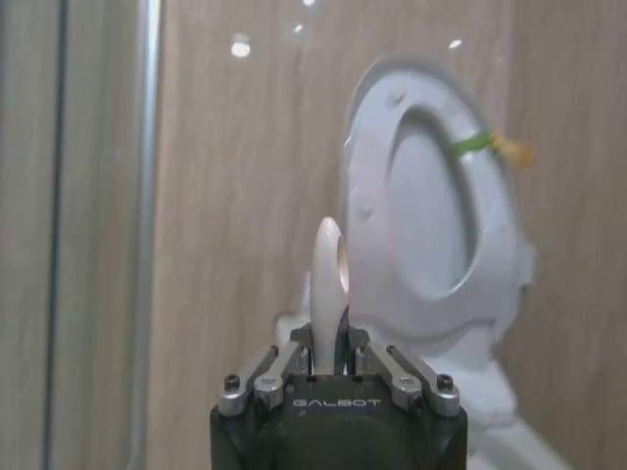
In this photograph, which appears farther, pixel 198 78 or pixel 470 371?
pixel 198 78

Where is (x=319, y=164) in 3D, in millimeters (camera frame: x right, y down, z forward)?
(14, -156, 913)

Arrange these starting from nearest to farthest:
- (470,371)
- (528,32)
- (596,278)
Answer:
(470,371) → (596,278) → (528,32)

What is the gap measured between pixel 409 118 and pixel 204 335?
64.0 centimetres

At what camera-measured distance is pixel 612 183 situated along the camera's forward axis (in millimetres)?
755

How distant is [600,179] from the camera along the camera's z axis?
784 millimetres

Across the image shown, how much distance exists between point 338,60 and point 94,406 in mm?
946

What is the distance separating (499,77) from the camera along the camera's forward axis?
1054 millimetres

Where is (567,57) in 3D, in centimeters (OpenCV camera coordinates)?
(71.4, -37.9, 88.0)

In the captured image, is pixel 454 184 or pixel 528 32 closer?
pixel 454 184

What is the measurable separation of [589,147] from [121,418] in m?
1.275

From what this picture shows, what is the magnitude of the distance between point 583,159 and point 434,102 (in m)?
0.483

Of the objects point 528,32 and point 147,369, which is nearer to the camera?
point 147,369

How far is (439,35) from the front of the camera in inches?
39.29

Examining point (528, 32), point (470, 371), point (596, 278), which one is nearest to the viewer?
point (470, 371)

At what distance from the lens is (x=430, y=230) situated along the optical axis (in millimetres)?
684

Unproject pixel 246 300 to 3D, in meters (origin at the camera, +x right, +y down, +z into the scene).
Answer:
(-0.185, 0.128, 0.854)

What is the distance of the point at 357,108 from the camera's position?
632mm

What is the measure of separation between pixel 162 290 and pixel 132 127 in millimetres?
315

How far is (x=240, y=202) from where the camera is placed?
860 millimetres

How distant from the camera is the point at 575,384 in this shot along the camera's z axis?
0.810m

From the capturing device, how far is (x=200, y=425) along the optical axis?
2.653 feet

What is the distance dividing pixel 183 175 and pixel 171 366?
37.1 centimetres
